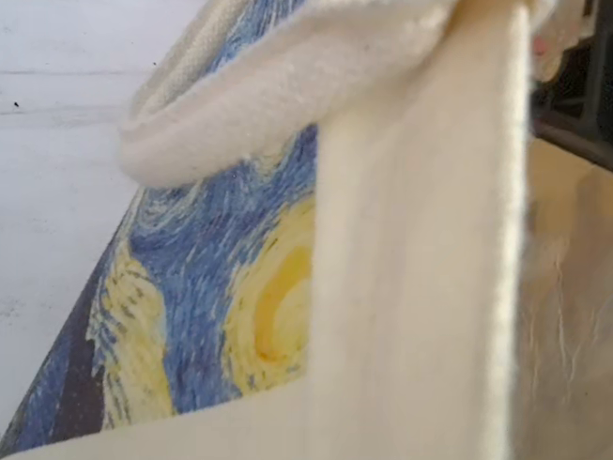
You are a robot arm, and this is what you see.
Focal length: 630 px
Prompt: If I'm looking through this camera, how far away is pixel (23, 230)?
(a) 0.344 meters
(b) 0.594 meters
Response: (a)

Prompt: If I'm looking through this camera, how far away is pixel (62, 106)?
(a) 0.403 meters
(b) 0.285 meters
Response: (a)

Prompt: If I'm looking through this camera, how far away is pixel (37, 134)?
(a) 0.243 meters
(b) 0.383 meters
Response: (b)

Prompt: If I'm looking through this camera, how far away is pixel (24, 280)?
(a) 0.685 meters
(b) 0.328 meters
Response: (b)

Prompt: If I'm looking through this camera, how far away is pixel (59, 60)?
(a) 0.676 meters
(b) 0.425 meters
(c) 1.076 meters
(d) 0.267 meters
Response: (b)

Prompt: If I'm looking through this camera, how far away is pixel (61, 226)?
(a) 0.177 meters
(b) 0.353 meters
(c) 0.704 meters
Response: (b)

